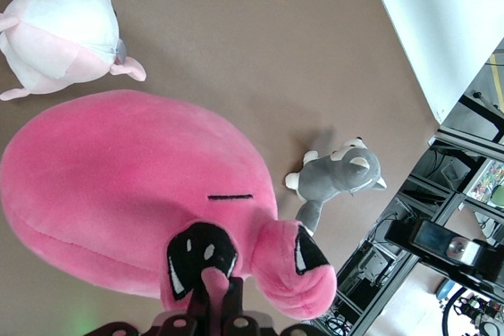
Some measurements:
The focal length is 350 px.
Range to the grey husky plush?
72.8 centimeters.

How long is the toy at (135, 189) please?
19.6 centimeters.

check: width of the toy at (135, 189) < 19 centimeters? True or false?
True.

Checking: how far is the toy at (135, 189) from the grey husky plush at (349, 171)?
61.3 centimeters.

